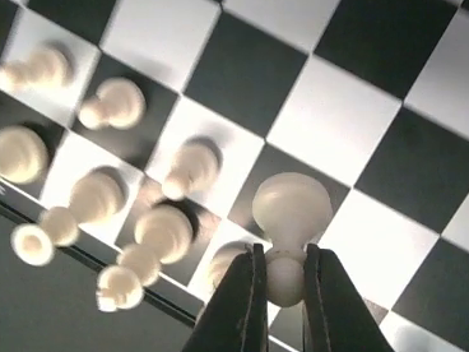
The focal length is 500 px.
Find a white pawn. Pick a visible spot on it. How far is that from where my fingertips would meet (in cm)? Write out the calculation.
Where the fingertips would meet: pixel (283, 276), depth: about 9.6 cm
White pawn: pixel (116, 106), depth: about 15.8 cm
Forward = object depth - fingertip depth = 15.8 - 9.6 = 6.2 cm
Right of the fingertips: about -5.1 cm
Down from the fingertips: about -3.2 cm
Distance = sqrt(forward^2 + right^2 + down^2) = sqrt(6.2^2 + (-5.1)^2 + (-3.2)^2) = 8.6 cm
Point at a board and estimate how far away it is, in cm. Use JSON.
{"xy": [405, 8], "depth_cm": 14.6}
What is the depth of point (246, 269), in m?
0.08
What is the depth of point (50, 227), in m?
0.15
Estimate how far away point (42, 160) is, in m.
0.17
